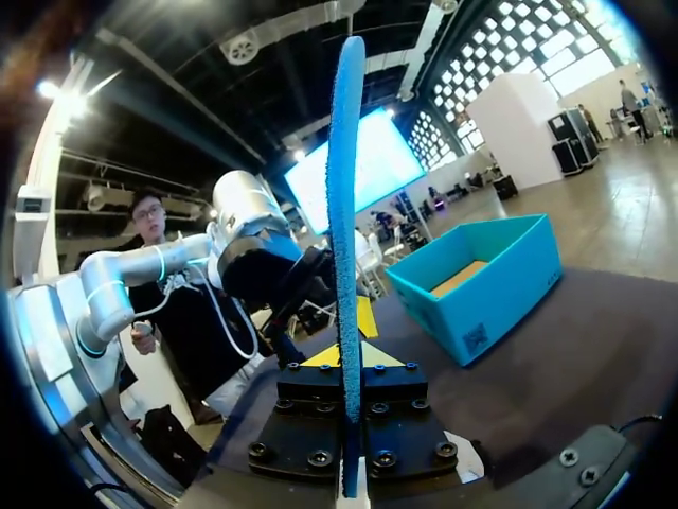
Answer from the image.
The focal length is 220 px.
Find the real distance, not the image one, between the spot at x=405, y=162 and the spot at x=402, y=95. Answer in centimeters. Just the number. 626
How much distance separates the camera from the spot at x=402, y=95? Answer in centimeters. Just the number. 562
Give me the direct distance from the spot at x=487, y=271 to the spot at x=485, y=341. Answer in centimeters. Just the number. 12
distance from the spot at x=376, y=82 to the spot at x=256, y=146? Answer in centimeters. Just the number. 405
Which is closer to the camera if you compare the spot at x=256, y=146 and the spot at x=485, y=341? spot at x=485, y=341
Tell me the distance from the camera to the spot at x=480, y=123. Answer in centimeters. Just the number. 457
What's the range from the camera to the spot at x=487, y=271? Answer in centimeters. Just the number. 29
